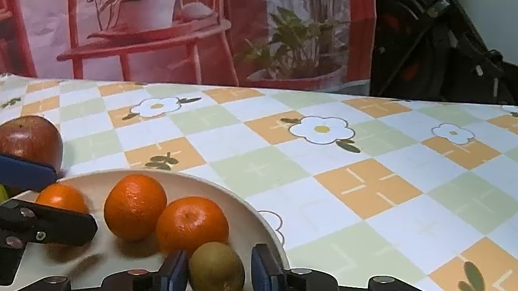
**How distant is the small orange @ (137, 200) from the exercise bike @ (432, 54)? I need it in cm.**
Around 114.5 centimetres.

**Can I get the width of the small orange @ (137, 200)? I need it in cm.**
Around 3.0 centimetres.

**Now determine: the exercise bike or the small orange @ (137, 200), which is farther from the camera?**
The exercise bike.

